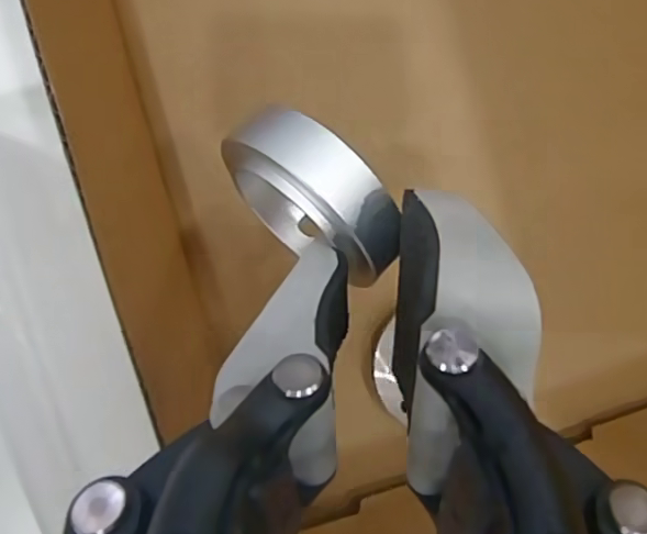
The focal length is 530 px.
Question: In the actual world, point (643, 287) is how far from point (578, 407)? (in cm) Tell me briefly.
Answer: Roughly 5.3 cm.

Question: Check whether the distance from the camera to point (573, 151) exceeds 11 cm.
Answer: yes

Question: Could you work out the distance between point (573, 151) and point (579, 236)? (in cm) Tell me briefly.
Answer: approx 3.3 cm

Question: Please tell me the depth of point (634, 341) as seen from the camera. (in cm) Answer in a sentence.
Answer: It's roughly 19.6 cm from the lens.

